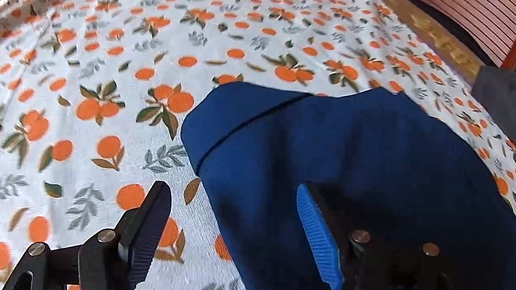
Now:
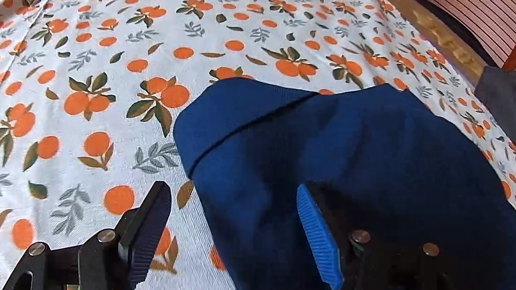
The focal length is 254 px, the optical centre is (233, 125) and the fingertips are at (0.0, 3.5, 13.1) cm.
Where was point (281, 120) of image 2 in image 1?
[279, 121]
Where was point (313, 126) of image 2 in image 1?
[310, 127]
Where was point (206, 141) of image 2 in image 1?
[209, 142]
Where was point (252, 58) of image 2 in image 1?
[252, 66]
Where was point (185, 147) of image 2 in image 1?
[191, 147]
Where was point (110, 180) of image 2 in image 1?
[122, 179]
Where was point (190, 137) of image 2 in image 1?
[194, 138]
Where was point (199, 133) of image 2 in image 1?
[202, 134]
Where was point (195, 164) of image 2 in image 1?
[200, 163]
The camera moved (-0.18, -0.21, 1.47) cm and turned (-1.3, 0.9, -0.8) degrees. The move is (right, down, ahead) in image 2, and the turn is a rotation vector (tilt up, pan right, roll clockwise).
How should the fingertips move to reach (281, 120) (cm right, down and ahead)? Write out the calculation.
Same point in image 1: (279, 121)
Lens distortion: small
Corrected for the turn = (279, 121) rotated by (1.3, -0.9, 0.8) degrees = (275, 116)
Disparity in x = 275 - 281 = -6 px, too small to triangulate
Depth by eye: about 14.3 cm
Right of the camera = (x - centre x) * depth / focal length = (281 - 233) * 14.3 / 254 = 2.7 cm
Down from the camera = (y - centre y) * depth / focal length = (120 - 125) * 14.3 / 254 = -0.3 cm
From the fingertips = (right, down, depth) - fingertips = (2.7, -0.3, 14.3) - (0.0, 3.5, 13.1) = (2.7, -3.8, 1.2) cm
If I closed now, would that point be between the fingertips? no
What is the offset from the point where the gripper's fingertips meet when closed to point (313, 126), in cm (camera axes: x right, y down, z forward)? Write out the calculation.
Same point in image 1: (310, 127)
Lens distortion: small
Corrected for the turn = (310, 127) rotated by (1.3, -0.9, 0.8) degrees = (306, 122)
Disparity in x = 306 - 313 = -7 px, too small to triangulate
Depth by eye: about 14.5 cm
Right of the camera: about 4.8 cm
Down from the camera: about 0.1 cm
From the fingertips = (right, down, depth) - fingertips = (4.8, 0.1, 14.5) - (0.0, 3.5, 13.1) = (4.8, -3.4, 1.4) cm
If I closed now, would that point be between the fingertips? no
